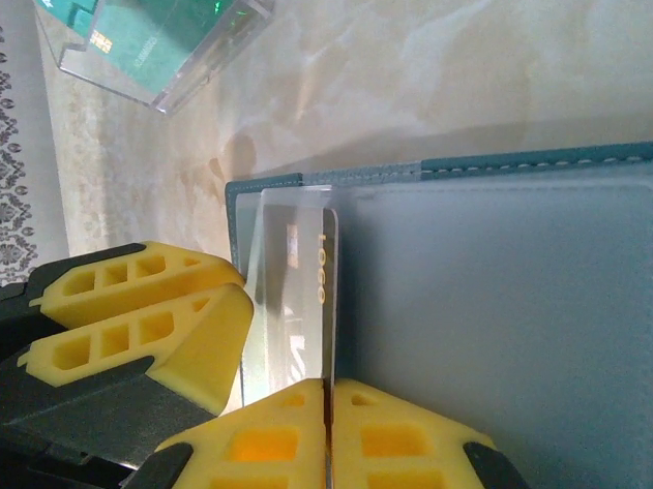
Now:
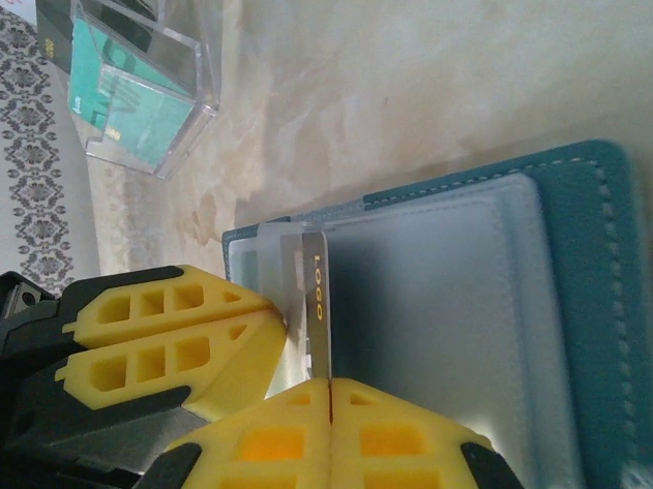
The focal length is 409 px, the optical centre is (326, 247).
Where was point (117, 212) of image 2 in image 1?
[89, 154]
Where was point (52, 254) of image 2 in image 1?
[5, 200]
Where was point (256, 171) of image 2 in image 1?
[344, 102]
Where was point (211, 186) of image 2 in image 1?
[249, 124]
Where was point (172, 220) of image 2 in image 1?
[174, 168]
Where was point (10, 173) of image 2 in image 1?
out of view
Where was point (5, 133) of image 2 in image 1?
out of view
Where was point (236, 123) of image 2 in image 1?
[308, 28]
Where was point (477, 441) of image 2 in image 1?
on the gripper
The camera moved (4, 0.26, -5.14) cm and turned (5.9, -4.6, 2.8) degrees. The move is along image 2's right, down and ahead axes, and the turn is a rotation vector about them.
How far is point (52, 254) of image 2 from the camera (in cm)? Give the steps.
Match in image 1: (5, 200)
Lens distortion: small
With the camera's turn undone = (5, 200) rotated by (-5.9, 4.6, -2.8) degrees = (55, 258)
Disparity in y = 258 - 254 = 4 px, too small to triangulate
Estimated depth ≈ 65.6 cm
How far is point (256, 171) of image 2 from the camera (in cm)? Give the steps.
Match in image 1: (344, 102)
Lens distortion: small
With the camera's turn undone = (344, 102) rotated by (-5.9, 4.6, -2.8) degrees = (370, 146)
Disparity in x = 370 - 256 = 114 px
Pixels from centre = 370 - 326 = 44 px
Depth = (focal length · move right - pixels from centre · move ahead) / disparity = (409 · 4 - 44 · (-5.14)) / 114 = (1636 - (-226.16)) / 114 = 1862.16 / 114 = 16.3 cm
